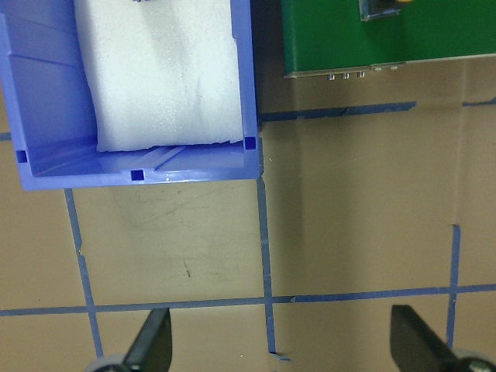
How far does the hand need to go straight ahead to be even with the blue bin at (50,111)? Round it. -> 18 centimetres
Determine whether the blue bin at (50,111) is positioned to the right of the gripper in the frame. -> Nope
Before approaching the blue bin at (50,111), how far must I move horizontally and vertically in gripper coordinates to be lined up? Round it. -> 20 centimetres left and 11 centimetres up
